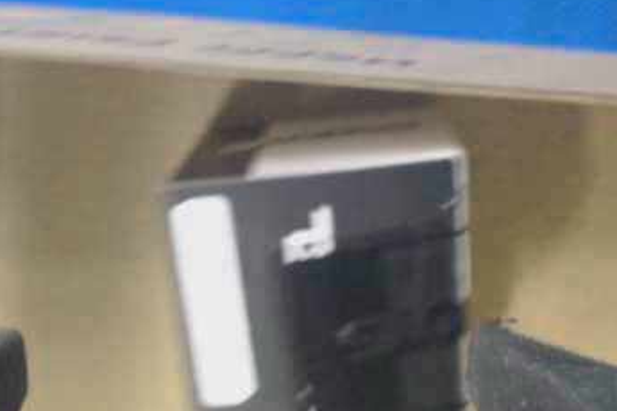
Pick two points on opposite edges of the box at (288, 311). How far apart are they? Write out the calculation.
Actual size ≈ 4.7 cm
Edge pixels: (182, 320), (467, 296)
Size in pixels = √((467 − 182)² + (320 − 296)²) = 286 px
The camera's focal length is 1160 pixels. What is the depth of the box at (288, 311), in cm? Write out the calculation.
Depth = focal length × actual size ÷ size in pixels = 1160 × 4.7 ÷ 286 = 19.1 cm
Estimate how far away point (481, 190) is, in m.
0.23
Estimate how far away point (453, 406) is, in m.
0.19
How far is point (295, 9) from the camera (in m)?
0.23
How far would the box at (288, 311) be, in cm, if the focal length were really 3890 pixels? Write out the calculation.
Depth = focal length × actual size ÷ size in pixels = 3890 × 4.7 ÷ 286 = 63.9 cm
